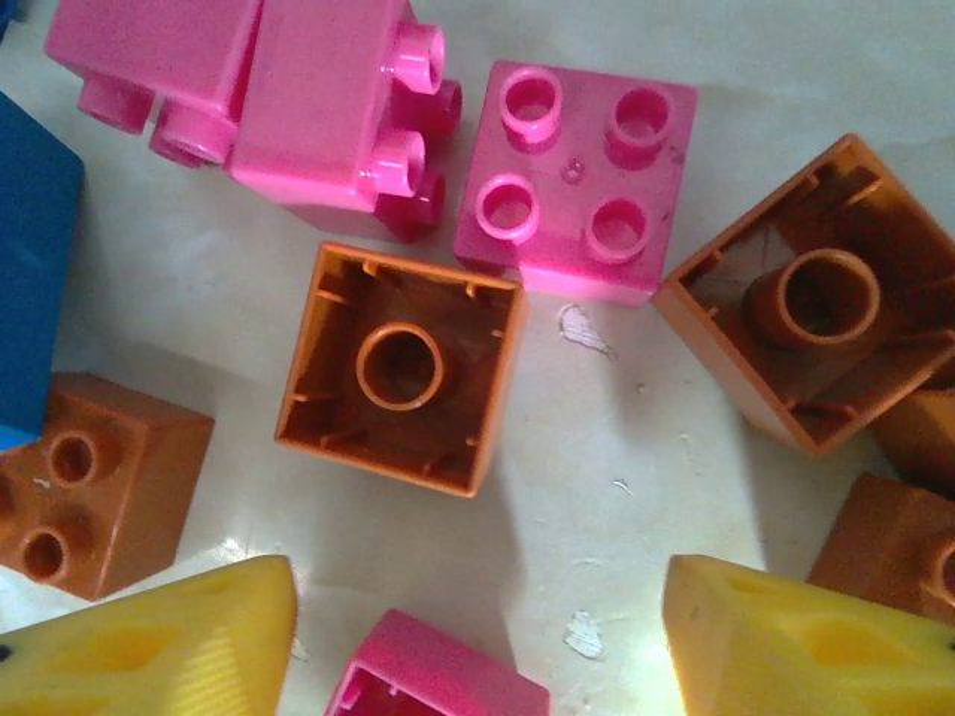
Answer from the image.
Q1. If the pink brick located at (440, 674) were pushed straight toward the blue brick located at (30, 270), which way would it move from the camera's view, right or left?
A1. left

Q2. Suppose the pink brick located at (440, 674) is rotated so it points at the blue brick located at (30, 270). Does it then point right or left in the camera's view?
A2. left

